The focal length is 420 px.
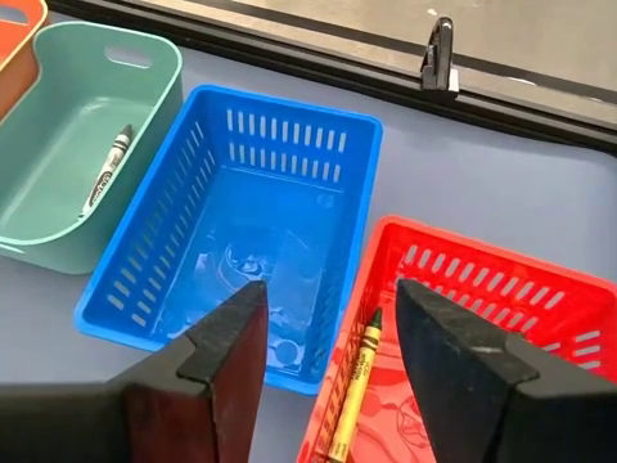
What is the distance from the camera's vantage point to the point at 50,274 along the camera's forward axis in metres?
0.24

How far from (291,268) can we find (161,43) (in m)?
0.16

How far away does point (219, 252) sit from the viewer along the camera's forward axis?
25.1cm

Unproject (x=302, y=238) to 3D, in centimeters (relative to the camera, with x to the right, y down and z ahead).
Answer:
(-0.4, 0.4, 25.7)

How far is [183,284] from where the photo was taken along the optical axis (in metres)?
0.24

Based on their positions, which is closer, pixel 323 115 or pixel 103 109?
pixel 323 115

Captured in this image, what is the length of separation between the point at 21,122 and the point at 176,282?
5.46 inches

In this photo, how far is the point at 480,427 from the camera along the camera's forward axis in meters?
0.07

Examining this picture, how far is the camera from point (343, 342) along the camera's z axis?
173 mm

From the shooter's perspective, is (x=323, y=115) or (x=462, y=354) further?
(x=323, y=115)

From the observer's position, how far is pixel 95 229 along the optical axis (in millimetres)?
203

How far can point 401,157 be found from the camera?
0.970 ft

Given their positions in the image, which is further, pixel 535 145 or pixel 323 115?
pixel 535 145

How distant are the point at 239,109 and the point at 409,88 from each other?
13.7 cm

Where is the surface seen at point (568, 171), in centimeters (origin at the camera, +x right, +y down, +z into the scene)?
(18.0, -4.1, 29.3)

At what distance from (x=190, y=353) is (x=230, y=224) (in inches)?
7.79

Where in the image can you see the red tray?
(491, 309)

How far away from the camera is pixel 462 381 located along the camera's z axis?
0.244 ft
